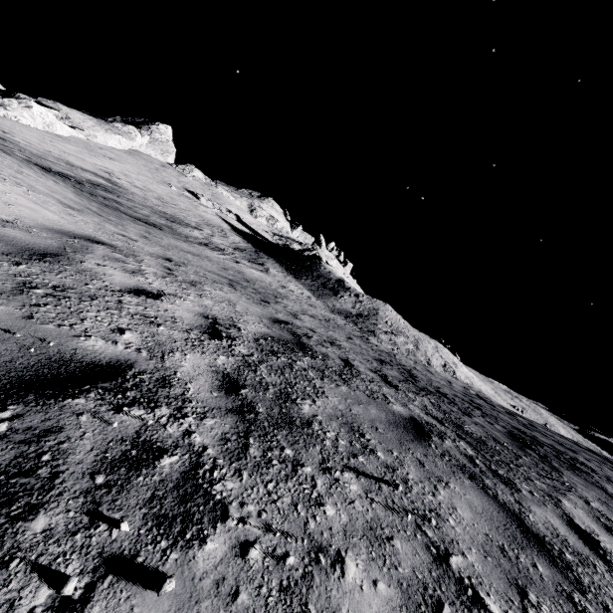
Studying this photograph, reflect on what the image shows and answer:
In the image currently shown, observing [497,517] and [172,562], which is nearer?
[172,562]

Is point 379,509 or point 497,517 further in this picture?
point 497,517

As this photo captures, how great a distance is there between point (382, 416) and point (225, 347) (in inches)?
88.6

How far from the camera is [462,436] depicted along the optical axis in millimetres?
5325

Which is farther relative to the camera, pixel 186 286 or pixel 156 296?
pixel 186 286

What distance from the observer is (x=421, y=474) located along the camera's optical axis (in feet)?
10.1

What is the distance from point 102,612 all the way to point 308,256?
34.3m

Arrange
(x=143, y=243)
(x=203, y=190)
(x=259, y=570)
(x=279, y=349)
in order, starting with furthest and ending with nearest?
(x=203, y=190) → (x=143, y=243) → (x=279, y=349) → (x=259, y=570)

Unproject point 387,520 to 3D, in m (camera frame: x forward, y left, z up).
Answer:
(2.16, -0.55, -1.46)

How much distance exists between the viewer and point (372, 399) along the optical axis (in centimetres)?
478

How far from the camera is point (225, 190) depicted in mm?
50903

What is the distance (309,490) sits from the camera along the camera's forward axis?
2.11 metres

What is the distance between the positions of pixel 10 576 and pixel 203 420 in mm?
1335

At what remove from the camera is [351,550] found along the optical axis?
69.6 inches

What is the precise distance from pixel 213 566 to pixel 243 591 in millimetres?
157

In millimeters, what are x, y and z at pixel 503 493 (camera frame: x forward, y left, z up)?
(3549, -2184, -2078)

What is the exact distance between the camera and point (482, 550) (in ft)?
7.64

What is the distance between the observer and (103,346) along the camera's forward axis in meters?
2.50

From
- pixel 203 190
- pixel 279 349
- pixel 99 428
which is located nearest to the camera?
pixel 99 428

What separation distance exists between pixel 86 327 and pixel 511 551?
12.7ft

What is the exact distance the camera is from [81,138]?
2863 cm

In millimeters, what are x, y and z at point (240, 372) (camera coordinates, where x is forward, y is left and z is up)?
(3505, 733, -735)

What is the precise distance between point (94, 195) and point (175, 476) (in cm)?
1633
